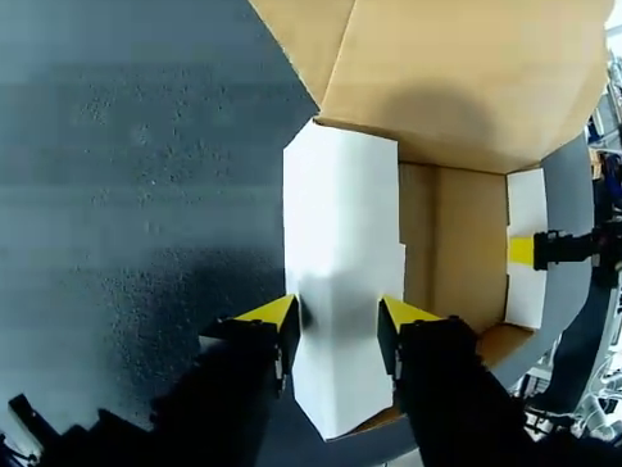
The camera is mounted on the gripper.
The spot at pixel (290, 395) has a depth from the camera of 13.4cm.
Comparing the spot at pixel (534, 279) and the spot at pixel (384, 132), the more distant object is the spot at pixel (534, 279).
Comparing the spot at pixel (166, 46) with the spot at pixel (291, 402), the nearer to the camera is the spot at pixel (166, 46).
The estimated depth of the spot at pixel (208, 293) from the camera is 12.0cm.
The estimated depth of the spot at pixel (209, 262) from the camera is 12.0cm.
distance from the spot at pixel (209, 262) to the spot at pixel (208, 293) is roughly 1.5cm
